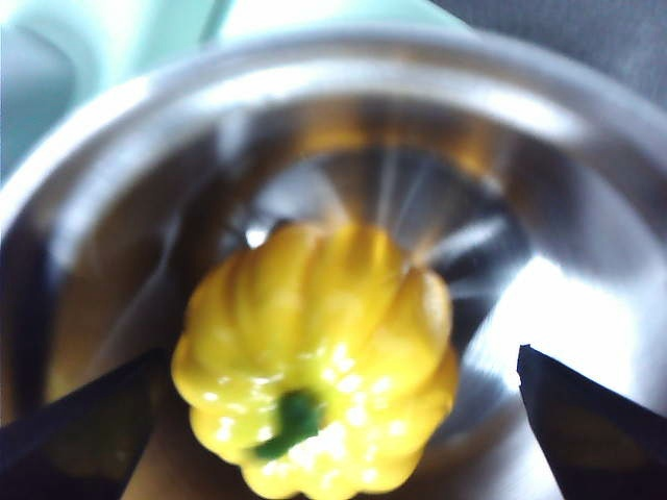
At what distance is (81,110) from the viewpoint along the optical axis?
0.457 ft

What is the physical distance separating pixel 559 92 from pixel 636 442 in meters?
0.10

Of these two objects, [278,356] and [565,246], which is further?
[565,246]

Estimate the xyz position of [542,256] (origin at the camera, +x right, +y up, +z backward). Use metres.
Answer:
(0.076, -0.003, -0.179)

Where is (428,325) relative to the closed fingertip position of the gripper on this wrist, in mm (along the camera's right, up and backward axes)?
(22, 9, 0)

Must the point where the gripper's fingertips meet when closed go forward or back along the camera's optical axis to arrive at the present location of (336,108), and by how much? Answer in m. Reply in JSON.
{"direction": "forward", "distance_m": 0.024}

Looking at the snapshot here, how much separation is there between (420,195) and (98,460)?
128 millimetres

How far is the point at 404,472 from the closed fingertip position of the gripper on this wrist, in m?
0.04

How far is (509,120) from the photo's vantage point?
15.0cm

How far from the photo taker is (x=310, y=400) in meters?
0.12

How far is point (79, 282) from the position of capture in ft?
0.49

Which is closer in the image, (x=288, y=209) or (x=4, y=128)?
(x=4, y=128)

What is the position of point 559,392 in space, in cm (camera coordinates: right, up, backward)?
(4.6, -3.0, -10.0)

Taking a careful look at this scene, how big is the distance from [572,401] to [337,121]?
0.10m

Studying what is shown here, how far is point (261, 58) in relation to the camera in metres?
0.13

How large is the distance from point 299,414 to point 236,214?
8.1 cm

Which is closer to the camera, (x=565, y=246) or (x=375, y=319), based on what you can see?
(x=375, y=319)

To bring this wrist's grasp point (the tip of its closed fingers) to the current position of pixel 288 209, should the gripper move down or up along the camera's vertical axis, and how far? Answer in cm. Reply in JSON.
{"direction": "up", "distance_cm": 4.4}

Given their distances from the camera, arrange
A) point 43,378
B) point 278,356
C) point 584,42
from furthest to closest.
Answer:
point 584,42 > point 43,378 > point 278,356

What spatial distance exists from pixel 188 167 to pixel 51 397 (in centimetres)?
8.2

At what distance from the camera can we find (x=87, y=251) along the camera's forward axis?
145mm

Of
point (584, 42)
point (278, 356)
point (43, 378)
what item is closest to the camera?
point (278, 356)

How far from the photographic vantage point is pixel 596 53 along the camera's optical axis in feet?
0.56

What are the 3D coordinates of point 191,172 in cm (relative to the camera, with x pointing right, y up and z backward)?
(-4.9, 2.5, -15.2)

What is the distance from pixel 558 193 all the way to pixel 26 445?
0.531ft

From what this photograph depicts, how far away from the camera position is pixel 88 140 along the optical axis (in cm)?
12.7

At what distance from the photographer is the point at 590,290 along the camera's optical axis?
0.564 feet
